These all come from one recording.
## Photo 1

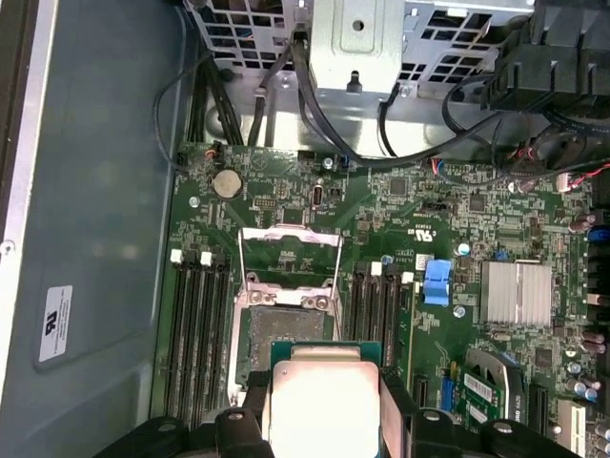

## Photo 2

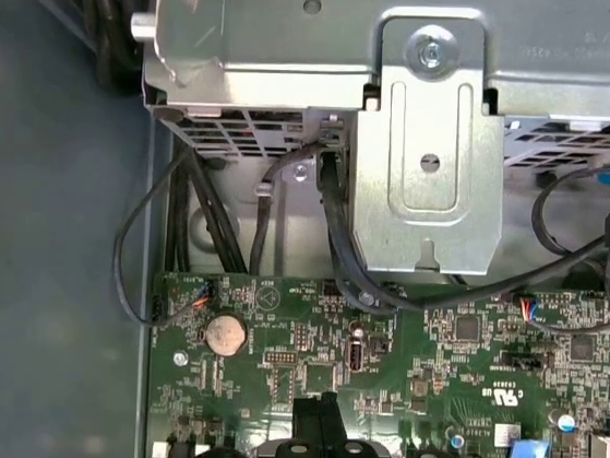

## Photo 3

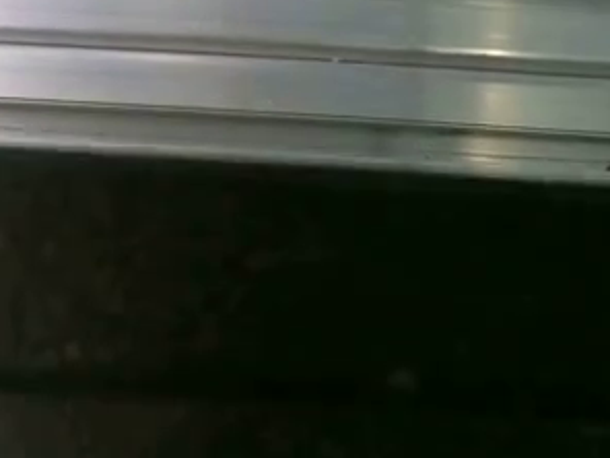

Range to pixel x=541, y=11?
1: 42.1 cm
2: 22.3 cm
2
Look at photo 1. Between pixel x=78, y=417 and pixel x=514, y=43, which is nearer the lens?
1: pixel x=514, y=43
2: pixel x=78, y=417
2
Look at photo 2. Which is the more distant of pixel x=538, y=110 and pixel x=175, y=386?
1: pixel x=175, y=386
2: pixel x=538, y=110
1
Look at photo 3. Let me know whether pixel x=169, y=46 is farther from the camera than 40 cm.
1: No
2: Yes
1
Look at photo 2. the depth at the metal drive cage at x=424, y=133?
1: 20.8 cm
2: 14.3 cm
2
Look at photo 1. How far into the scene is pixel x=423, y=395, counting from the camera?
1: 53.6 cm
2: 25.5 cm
2
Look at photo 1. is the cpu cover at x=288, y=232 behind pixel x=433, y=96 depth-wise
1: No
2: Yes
1
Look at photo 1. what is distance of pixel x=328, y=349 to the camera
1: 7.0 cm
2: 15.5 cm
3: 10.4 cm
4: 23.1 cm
2
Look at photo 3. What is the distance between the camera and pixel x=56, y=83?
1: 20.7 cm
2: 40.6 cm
1
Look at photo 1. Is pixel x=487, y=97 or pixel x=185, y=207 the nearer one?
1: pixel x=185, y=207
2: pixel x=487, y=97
2
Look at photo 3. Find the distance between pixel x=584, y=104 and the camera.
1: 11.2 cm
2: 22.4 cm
2
